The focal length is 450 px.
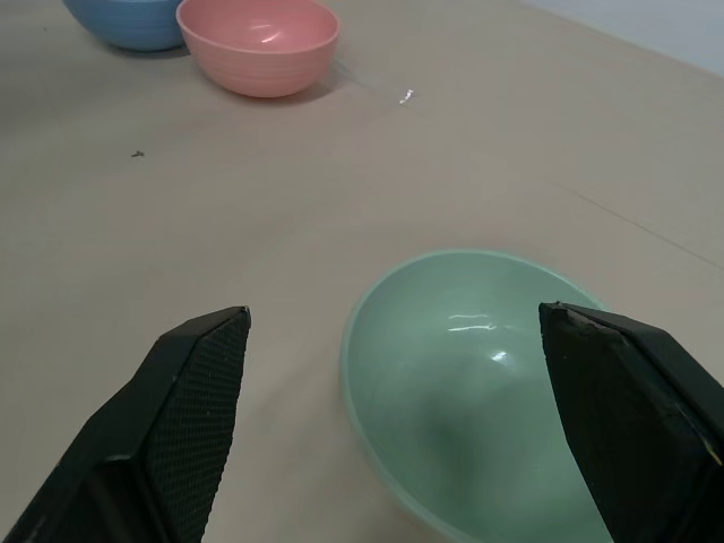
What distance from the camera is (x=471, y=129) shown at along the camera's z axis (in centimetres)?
40.5

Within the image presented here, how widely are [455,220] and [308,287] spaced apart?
4.84 inches

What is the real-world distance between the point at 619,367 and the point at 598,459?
0.018 m

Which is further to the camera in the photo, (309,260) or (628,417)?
(309,260)

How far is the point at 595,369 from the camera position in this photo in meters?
0.076

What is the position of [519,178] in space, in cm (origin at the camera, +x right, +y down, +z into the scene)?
(13.3, -7.6, 36.1)

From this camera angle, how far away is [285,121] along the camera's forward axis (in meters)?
0.368

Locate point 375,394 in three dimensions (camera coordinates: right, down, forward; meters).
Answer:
(0.009, 0.057, 0.208)

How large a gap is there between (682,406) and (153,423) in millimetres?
72

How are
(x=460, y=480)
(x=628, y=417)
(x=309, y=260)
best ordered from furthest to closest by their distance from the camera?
(x=309, y=260), (x=460, y=480), (x=628, y=417)

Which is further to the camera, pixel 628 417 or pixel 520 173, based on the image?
pixel 520 173

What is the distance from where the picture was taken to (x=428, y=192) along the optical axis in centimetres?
33.5

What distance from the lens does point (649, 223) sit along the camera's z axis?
34.2 centimetres

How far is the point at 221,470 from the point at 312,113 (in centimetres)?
34.7

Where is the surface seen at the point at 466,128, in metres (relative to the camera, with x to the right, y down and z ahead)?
(0.101, -0.130, 0.405)

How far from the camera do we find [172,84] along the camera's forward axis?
38.3cm

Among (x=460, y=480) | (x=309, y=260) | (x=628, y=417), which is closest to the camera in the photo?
(x=628, y=417)

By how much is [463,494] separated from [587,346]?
13.2cm

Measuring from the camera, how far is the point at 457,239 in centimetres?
30.5

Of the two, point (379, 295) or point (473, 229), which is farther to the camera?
point (473, 229)

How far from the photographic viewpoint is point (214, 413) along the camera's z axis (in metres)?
0.078

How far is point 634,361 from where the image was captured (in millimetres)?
68

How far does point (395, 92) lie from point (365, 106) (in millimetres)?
45
